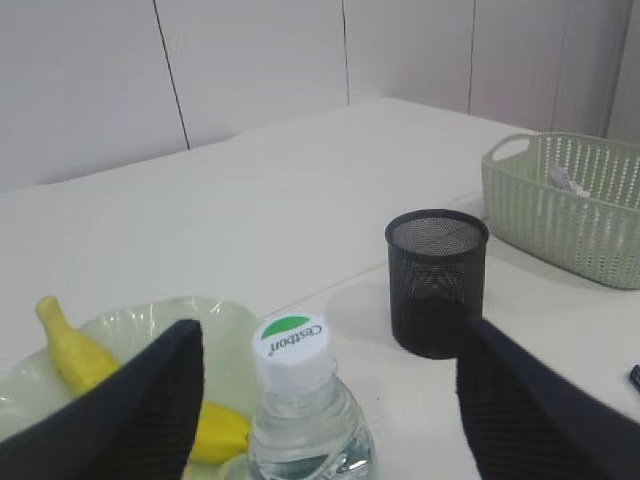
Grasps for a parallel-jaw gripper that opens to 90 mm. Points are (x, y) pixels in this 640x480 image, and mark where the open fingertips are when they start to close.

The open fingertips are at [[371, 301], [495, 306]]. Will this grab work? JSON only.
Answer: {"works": false, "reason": "misses"}

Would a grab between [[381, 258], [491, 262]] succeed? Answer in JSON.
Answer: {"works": true}

